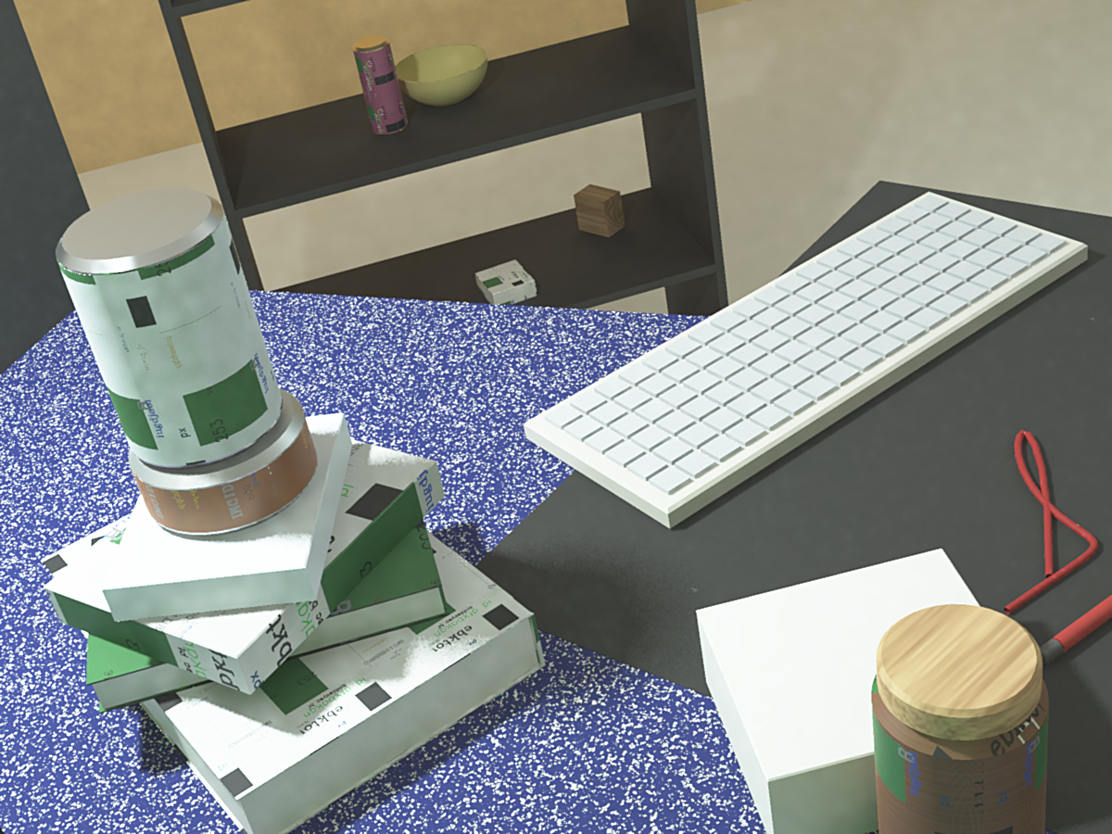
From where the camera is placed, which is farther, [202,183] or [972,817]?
[202,183]

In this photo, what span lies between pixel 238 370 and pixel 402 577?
132mm

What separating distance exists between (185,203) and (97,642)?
0.219m

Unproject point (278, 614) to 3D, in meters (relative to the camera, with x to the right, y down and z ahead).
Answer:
(-0.126, 0.090, 0.690)

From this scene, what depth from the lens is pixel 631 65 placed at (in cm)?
228.0

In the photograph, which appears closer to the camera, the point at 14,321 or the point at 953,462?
the point at 953,462

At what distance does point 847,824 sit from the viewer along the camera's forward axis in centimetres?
62.9

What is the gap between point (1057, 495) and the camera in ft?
2.600

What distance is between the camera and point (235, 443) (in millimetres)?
693

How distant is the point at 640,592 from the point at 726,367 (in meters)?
0.185

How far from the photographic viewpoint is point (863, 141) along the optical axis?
3.279m

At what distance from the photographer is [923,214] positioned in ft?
3.364

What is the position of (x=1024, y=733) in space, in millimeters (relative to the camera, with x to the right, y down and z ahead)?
(163, 110, 528)

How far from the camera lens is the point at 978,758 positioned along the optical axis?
0.524 meters

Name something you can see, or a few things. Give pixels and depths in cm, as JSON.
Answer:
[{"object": "can", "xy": [171, 326], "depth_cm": 65.3}, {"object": "jar", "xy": [959, 725], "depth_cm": 51.9}]

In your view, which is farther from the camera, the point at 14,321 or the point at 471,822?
the point at 14,321

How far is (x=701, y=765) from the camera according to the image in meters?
0.680

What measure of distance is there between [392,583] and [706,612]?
0.153 m
